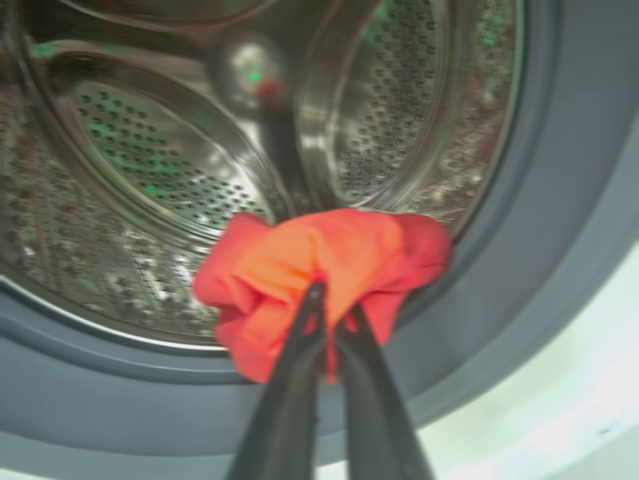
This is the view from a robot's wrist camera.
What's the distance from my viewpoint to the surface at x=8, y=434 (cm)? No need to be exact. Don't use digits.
fifteen centimetres

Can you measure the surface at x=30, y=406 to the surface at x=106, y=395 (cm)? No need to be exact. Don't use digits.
three centimetres

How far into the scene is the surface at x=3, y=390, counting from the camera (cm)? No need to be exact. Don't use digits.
seventeen centimetres

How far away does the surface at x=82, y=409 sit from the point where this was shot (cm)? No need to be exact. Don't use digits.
eighteen centimetres

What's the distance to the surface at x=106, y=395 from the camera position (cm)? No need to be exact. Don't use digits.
nineteen centimetres

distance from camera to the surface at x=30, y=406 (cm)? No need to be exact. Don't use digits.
seventeen centimetres

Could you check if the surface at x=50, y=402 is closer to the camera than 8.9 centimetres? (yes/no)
no

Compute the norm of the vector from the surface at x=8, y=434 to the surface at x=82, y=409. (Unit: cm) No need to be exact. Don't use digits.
three centimetres

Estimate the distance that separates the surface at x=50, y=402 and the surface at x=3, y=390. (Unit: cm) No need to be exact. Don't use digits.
two centimetres

